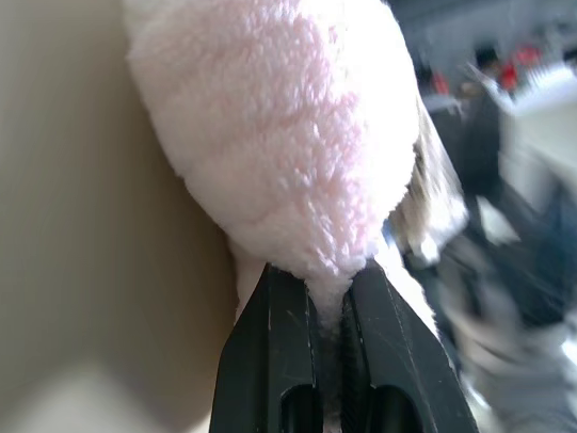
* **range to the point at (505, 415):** 0.27 m.
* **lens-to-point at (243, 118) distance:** 0.06 m.
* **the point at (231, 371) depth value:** 0.06 m.
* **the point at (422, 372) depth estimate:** 0.06 m.
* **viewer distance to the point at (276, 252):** 0.07 m.
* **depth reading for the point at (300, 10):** 0.06 m.
